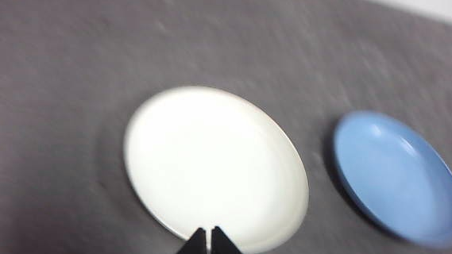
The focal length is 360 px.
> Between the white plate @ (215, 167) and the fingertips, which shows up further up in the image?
The white plate @ (215, 167)
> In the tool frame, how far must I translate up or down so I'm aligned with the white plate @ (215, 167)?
8.6 cm down
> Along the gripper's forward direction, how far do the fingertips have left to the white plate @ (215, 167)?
Approximately 26.4 cm
